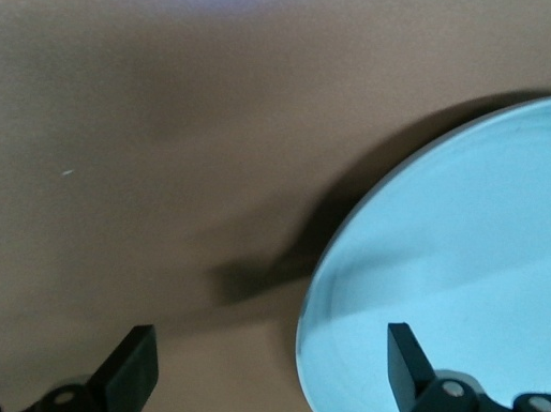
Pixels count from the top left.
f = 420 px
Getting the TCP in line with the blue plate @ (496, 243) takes 9 cm to the right and 3 cm up.
